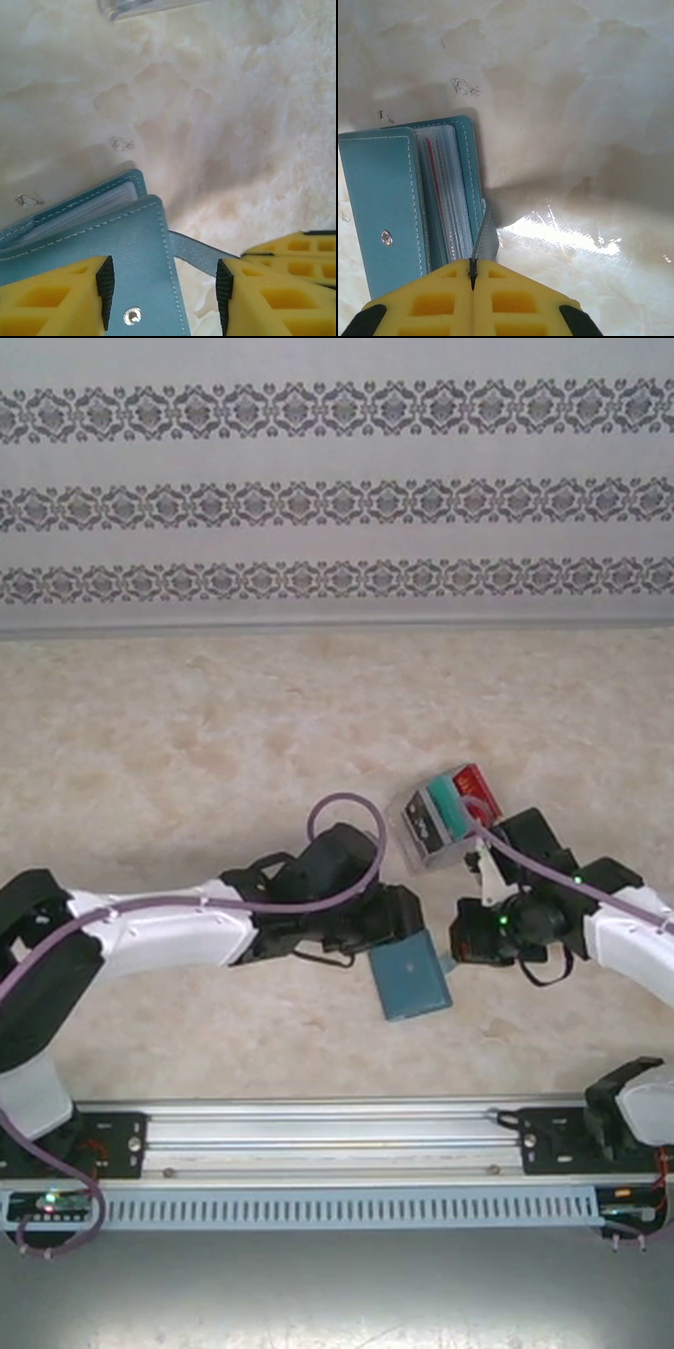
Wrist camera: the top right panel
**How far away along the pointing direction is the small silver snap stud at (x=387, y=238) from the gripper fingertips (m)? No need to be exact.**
0.04 m

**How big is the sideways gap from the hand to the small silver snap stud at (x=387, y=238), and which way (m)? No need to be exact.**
Left 0.04 m

